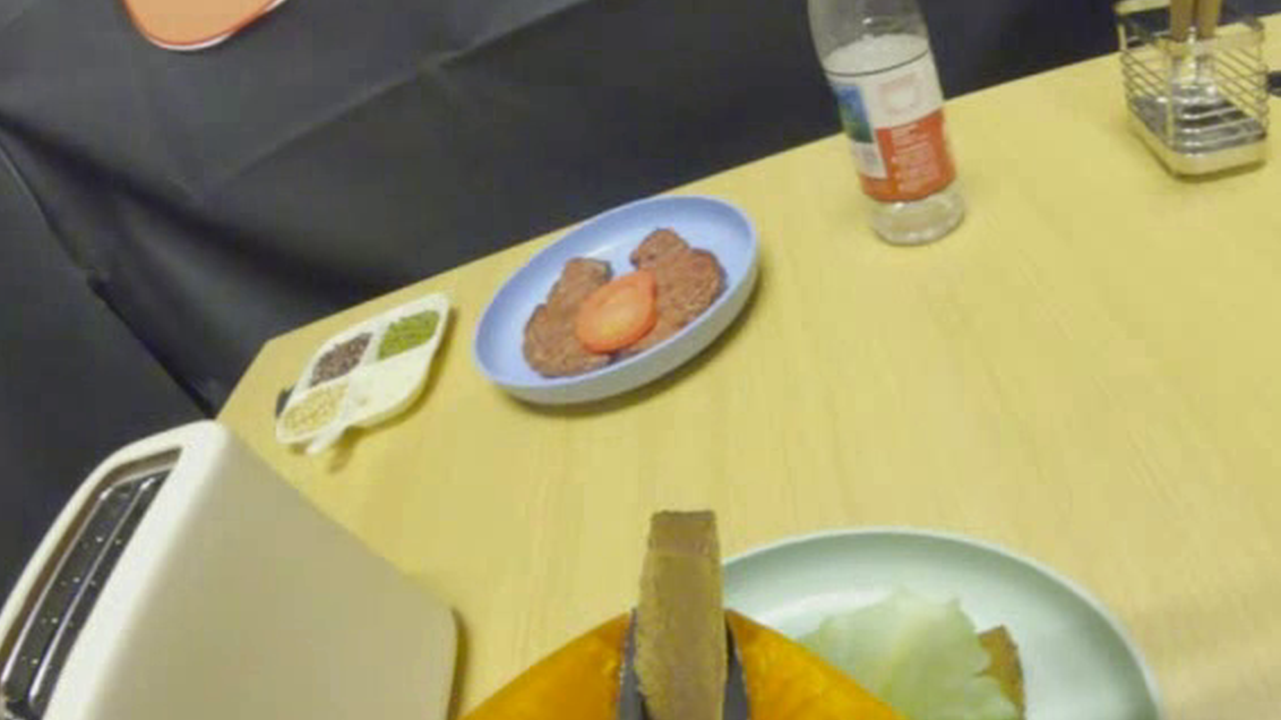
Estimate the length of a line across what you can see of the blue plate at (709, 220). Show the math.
Actual size: about 21.4 cm
Edges: (482, 370), (755, 233)
Apparent size = sqrt((755 - 482)^2 + (370 - 233)^2) = 305 px
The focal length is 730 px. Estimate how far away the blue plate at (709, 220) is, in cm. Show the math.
Depth = focal length * actual size / apparent size = 730 * 21.4 / 305 = 51.2 cm
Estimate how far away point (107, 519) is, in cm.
20.3
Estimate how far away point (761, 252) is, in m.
0.520
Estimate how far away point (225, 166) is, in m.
0.717
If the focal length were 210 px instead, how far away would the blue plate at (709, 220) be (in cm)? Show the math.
Depth = focal length * actual size / apparent size = 210 * 21.4 / 305 = 14.7 cm
